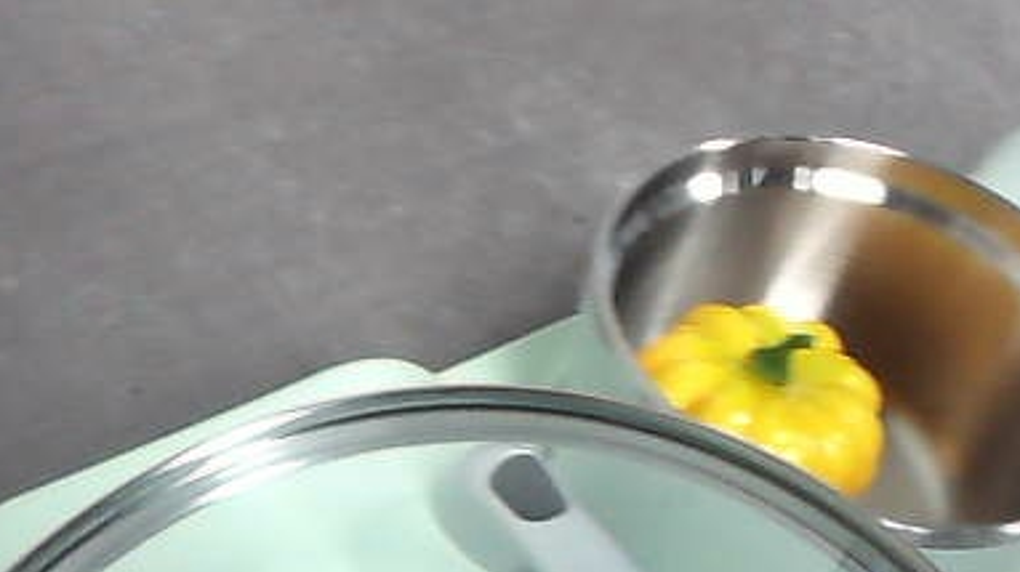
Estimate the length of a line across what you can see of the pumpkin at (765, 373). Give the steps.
True size: about 7.4 cm
Edge pixels: (675, 328), (886, 435)
Size in the image = sqrt((886 - 675)^2 + (435 - 328)^2) = 237 px
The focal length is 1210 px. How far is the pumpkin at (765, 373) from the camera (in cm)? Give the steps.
Depth = focal length * true size / size in the image = 1210 * 7.4 / 237 = 37.8 cm
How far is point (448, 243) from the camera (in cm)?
55.4
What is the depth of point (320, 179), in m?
0.57
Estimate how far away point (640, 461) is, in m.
0.19
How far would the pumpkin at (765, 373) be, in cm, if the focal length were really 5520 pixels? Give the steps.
Depth = focal length * true size / size in the image = 5520 * 7.4 / 237 = 172.4 cm
